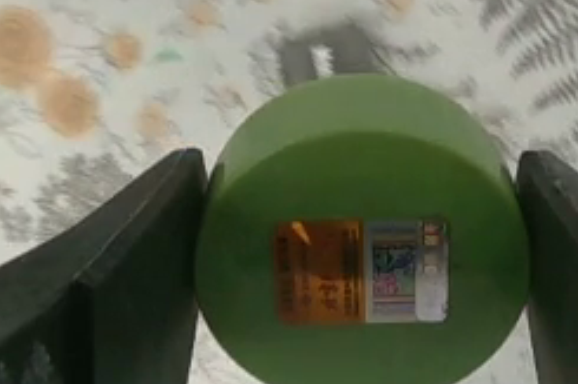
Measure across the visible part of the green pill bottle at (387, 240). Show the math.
Physical span ≈ 4.6 cm
Edges: (199, 240), (527, 240)
Span in pixels = 527 − 199 = 328 px
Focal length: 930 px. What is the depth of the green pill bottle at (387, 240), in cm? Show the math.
Distance from the camera = focal length × physical span ÷ span in pixels = 930 × 4.6 ÷ 328 = 13.0 cm
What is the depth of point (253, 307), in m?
0.134
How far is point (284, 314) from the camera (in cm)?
13.5
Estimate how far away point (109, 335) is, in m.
0.094
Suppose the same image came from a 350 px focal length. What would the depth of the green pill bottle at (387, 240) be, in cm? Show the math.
Distance from the camera = focal length × physical span ÷ span in pixels = 350 × 4.6 ÷ 328 = 4.9 cm
